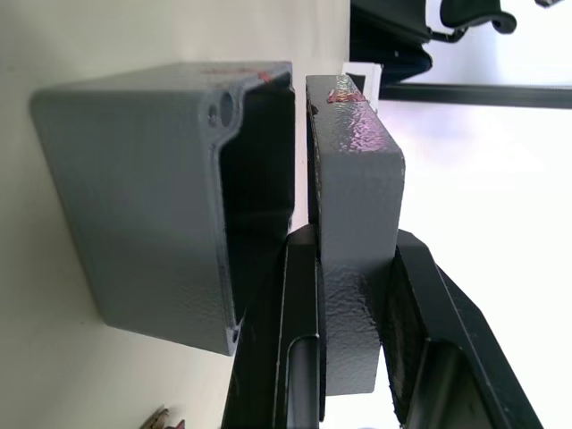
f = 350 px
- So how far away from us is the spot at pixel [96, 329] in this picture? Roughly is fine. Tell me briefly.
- Looking through the camera, the spot at pixel [96, 329] is about 4 inches away.
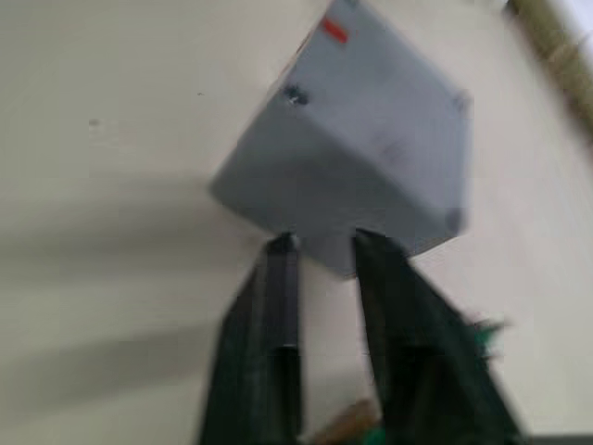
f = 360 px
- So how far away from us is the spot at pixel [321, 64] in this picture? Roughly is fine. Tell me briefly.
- Looking through the camera, the spot at pixel [321, 64] is about 4 inches away.
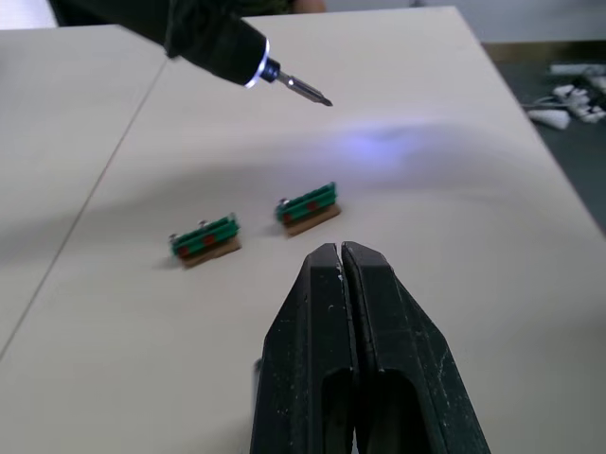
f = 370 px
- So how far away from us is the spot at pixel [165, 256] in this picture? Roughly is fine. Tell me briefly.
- Looking through the camera, the spot at pixel [165, 256] is about 11 inches away.
